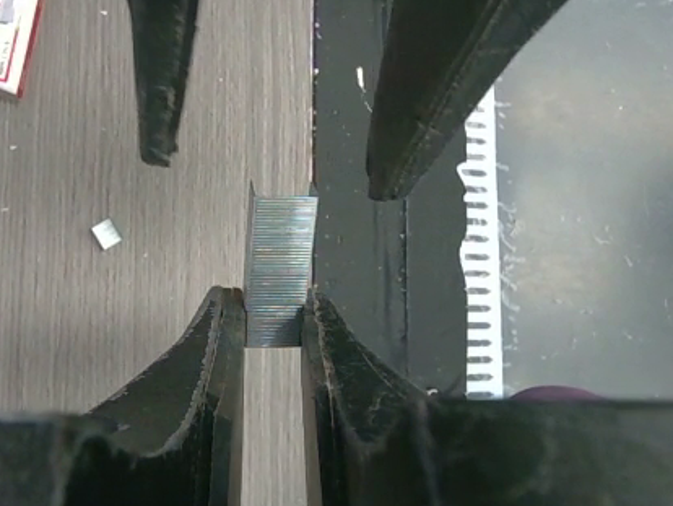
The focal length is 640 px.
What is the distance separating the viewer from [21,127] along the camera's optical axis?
33.7 cm

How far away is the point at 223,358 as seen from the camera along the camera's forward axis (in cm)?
10.0

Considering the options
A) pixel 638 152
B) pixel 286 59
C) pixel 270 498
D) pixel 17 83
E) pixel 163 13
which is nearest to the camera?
pixel 163 13

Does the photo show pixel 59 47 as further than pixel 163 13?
Yes

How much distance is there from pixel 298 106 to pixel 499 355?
204 mm

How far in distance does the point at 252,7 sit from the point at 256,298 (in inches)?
12.08

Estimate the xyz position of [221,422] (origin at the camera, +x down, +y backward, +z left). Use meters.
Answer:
(0.021, -0.080, 0.014)

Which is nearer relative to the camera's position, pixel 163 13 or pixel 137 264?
pixel 163 13

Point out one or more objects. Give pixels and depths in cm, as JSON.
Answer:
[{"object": "staple box", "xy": [8, 2], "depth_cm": 32.8}, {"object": "staple strip", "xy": [280, 272], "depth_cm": 12.7}]

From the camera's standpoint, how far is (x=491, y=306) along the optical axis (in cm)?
42.4

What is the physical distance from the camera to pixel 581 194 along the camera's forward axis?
0.46 m

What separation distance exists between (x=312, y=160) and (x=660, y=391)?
0.955 ft

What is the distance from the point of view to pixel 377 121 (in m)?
0.13

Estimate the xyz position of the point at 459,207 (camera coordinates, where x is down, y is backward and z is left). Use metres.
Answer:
(-0.030, -0.420, -0.079)

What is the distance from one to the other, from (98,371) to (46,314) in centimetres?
4.2

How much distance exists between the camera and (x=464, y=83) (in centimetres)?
10.6

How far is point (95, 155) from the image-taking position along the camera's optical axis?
0.35m

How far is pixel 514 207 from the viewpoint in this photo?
1.433 ft
